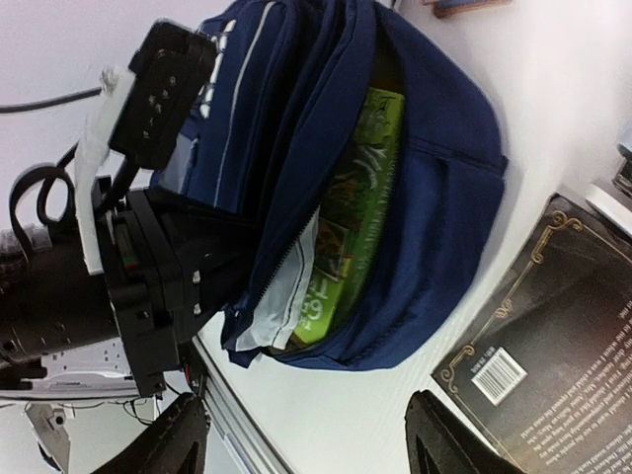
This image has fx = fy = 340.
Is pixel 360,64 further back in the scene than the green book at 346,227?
no
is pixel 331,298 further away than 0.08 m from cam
yes
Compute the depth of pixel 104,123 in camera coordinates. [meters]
about 0.099 m
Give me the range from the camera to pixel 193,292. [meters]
about 0.148 m
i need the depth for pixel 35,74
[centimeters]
about 42.6 cm
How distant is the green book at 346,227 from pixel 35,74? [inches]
about 25.1 in
